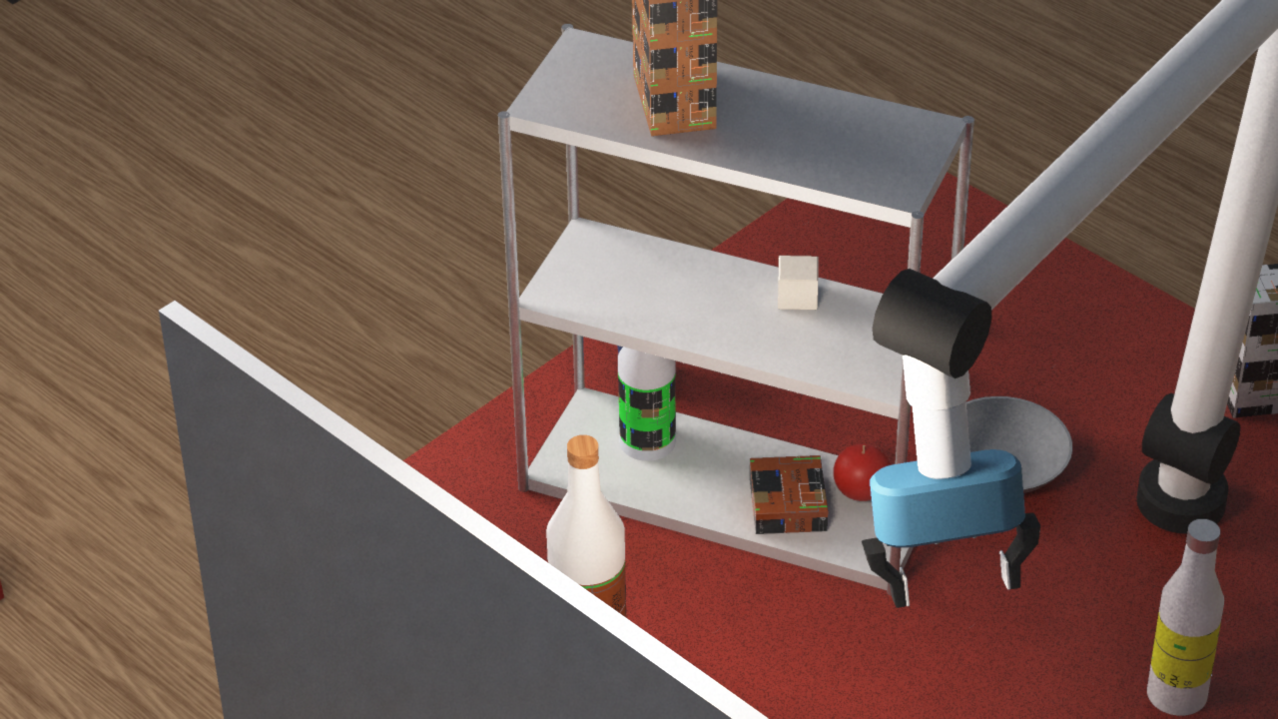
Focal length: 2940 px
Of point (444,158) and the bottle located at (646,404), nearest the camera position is the bottle located at (646,404).
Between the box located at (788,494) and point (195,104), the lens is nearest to the box located at (788,494).
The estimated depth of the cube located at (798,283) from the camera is 2.96 m.
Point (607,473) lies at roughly 3.16 m from the camera.
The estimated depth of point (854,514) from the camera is 3.11 m.
